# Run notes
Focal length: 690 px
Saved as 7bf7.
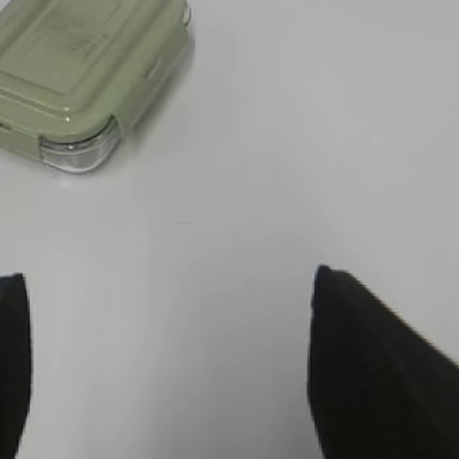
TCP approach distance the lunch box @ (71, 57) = 293 mm
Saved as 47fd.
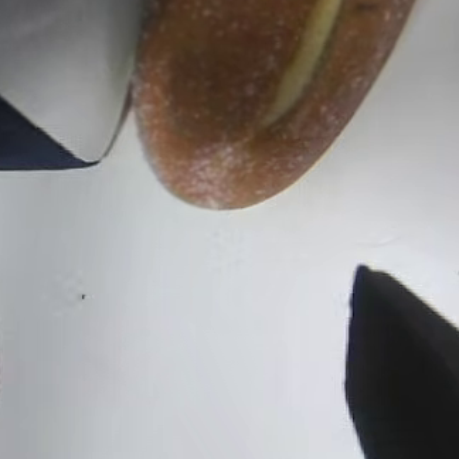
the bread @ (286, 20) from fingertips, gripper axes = Right: 30 mm, up: 37 mm and forward: 72 mm
